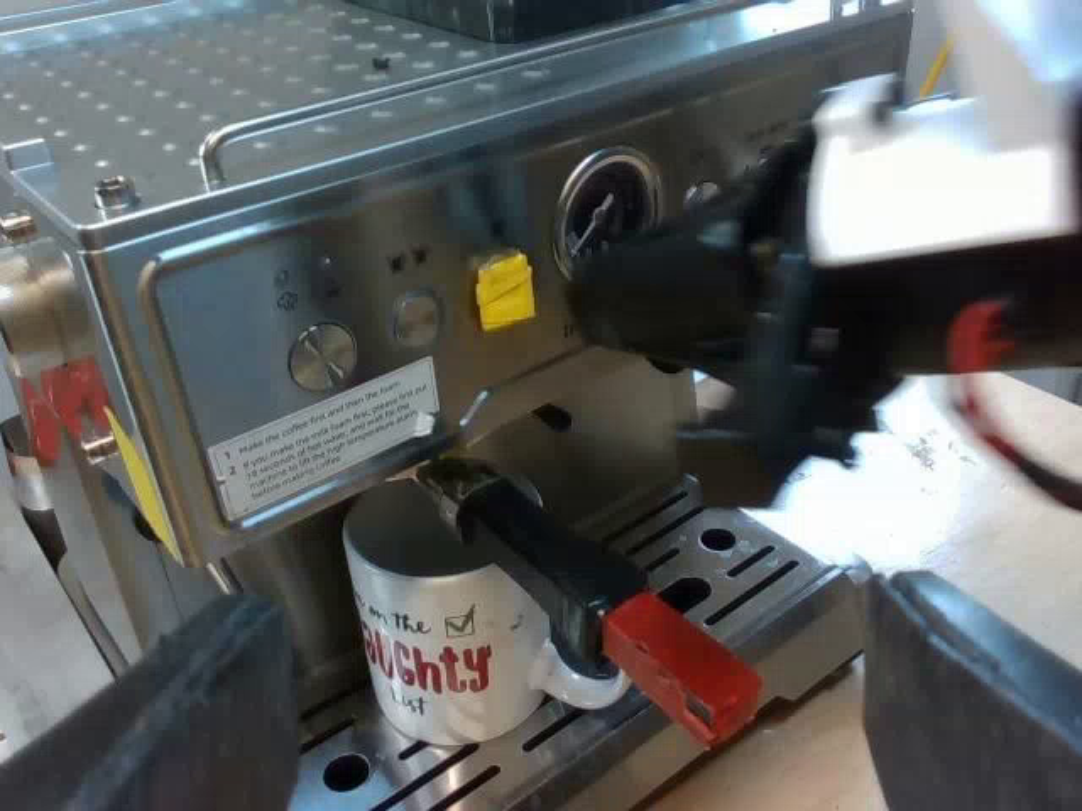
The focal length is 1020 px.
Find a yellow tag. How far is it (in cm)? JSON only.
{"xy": [504, 288], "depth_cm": 30.5}
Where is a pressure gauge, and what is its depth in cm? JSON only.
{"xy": [609, 203], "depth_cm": 32.2}
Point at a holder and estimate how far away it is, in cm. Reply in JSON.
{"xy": [457, 482], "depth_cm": 35.1}
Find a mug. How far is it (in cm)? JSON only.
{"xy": [431, 634], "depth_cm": 39.8}
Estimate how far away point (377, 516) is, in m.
0.415
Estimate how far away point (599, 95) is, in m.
0.303
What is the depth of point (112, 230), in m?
0.228
